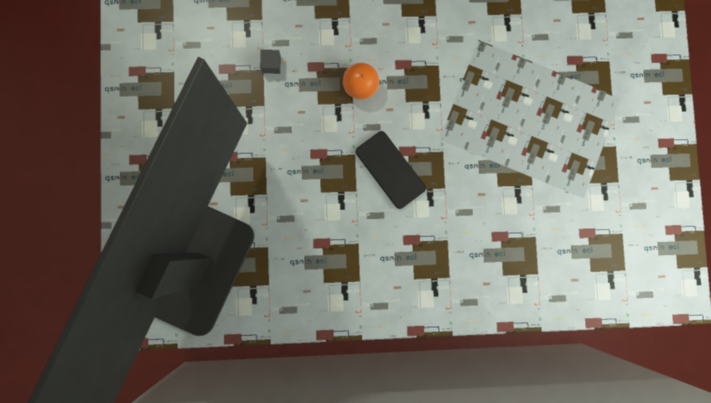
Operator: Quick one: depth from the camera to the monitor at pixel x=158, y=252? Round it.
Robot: About 0.80 metres.
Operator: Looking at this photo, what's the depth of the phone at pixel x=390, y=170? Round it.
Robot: About 1.07 metres.
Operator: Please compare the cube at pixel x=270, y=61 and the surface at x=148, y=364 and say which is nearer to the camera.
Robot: The cube at pixel x=270, y=61.
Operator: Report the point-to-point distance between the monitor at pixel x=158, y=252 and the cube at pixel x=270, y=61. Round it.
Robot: About 0.43 metres.
